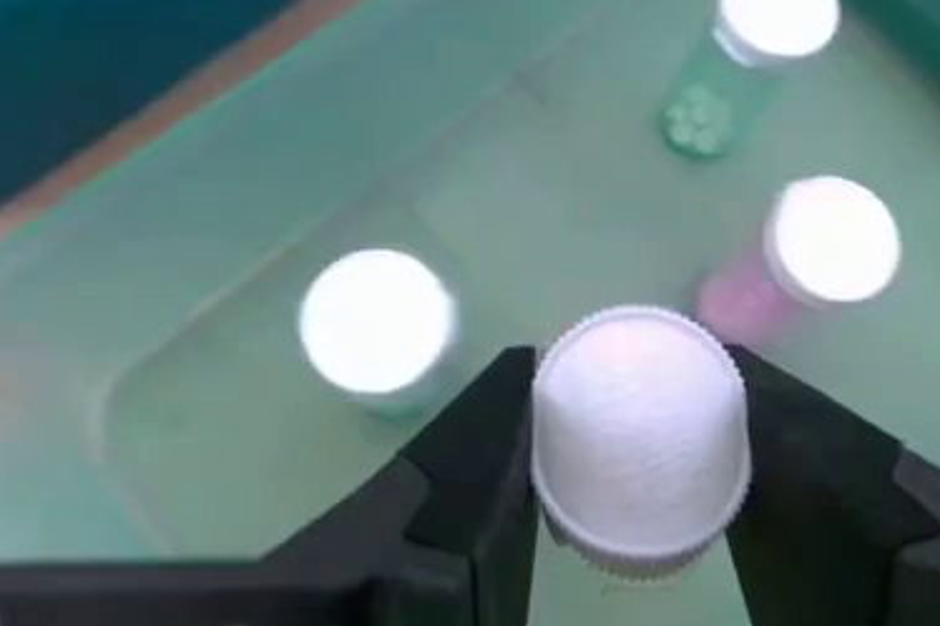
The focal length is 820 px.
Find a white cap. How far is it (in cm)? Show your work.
Position in the image: (642, 438)
Edge pixels: (642, 307), (642, 576)
Size in pixels = 576 - 307 = 269 px
Physical size ≈ 2.7 cm
Distance = focal length · physical size / size in pixels = 820 · 2.7 / 269 = 8.2 cm
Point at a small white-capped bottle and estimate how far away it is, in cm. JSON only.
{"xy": [775, 26], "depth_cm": 16.9}
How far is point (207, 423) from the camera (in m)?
0.19
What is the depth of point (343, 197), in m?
0.20
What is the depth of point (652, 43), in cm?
22.8
